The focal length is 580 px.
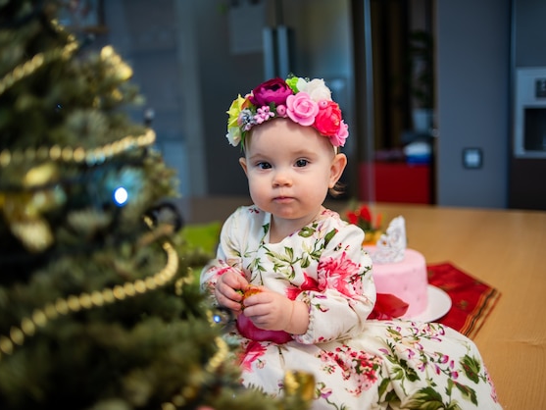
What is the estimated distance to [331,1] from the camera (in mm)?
2537

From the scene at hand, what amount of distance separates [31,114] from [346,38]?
7.34 ft

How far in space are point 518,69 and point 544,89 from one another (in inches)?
7.4

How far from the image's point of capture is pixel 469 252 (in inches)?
66.7

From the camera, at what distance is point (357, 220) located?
142cm

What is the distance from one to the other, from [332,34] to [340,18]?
9 cm

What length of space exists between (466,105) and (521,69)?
41 cm

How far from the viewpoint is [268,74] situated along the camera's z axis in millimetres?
2527

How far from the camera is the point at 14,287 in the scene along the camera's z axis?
46 centimetres

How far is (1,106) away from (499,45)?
233 cm

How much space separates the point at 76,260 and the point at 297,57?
7.01ft

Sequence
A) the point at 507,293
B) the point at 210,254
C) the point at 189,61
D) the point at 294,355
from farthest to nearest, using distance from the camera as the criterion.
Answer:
the point at 189,61
the point at 507,293
the point at 294,355
the point at 210,254

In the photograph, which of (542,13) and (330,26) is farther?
(330,26)

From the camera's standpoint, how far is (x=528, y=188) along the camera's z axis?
6.55 feet

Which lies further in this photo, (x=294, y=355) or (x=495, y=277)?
(x=495, y=277)

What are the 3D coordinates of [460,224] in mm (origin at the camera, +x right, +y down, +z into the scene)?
(641, 65, 1994)

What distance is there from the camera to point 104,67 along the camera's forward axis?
563 mm

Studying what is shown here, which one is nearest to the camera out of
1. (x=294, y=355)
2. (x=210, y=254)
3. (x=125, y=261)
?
(x=125, y=261)

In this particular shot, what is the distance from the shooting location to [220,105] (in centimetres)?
266

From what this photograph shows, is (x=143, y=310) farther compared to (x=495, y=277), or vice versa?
(x=495, y=277)

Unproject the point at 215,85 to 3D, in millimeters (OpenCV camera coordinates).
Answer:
(-288, -594, 2899)

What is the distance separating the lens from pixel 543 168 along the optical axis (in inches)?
72.5

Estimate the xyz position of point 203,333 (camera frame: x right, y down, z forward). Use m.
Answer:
(-0.06, 0.12, 0.54)
